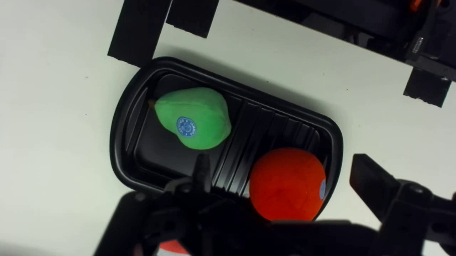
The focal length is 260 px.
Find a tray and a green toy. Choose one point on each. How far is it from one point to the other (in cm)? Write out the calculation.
Tray: at (117, 142), depth ≈ 29.5 cm
Green toy: at (194, 119), depth ≈ 25.1 cm
Gap in the image plane ≈ 9.6 cm
Depth gap = 29.5 − 25.1 = 4.4 cm
Straight-line distance = √(gap in the image plane² + depth gap²) = √(9.6² + 4.4²) = 10.6 cm
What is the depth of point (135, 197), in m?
0.11
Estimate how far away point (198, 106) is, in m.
0.25
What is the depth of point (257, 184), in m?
0.26
